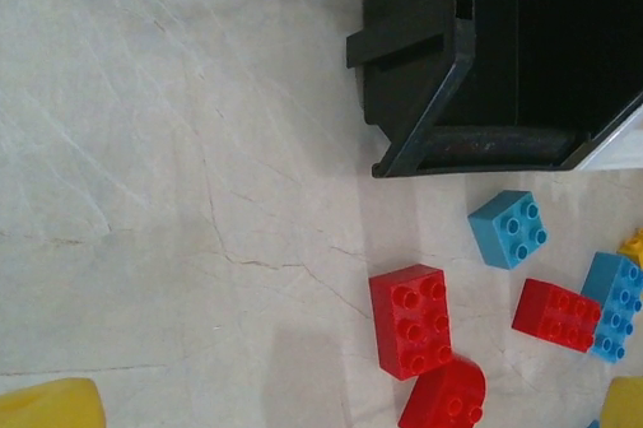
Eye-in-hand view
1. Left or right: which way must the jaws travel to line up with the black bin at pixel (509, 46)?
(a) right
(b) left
a
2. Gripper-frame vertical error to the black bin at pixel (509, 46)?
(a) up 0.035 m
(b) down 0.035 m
a
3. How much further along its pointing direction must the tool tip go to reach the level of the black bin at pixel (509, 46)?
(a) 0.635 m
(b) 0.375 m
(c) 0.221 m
c
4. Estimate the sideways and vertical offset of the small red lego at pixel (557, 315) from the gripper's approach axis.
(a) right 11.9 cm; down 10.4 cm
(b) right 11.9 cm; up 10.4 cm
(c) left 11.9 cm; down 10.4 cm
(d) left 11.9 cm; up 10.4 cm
a
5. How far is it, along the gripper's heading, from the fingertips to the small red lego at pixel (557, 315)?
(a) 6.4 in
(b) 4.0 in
a
